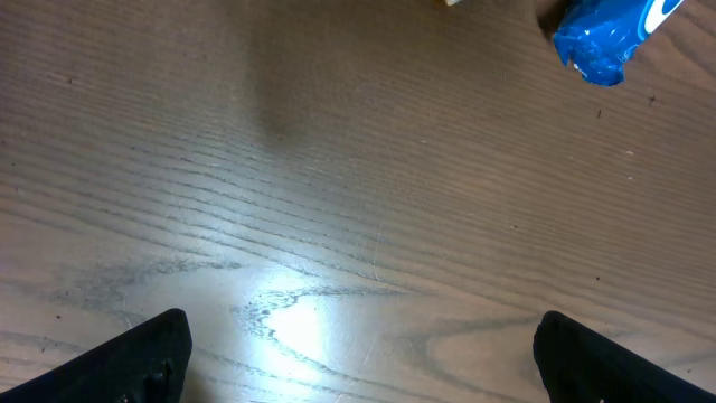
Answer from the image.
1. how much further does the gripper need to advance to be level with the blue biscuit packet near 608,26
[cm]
13.3 cm
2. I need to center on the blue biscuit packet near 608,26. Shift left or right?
right
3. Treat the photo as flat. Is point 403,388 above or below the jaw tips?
below
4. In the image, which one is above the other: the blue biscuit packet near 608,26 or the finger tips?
the blue biscuit packet near 608,26
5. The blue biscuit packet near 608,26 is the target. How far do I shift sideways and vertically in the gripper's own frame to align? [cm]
12.6 cm to the right, 7.2 cm up
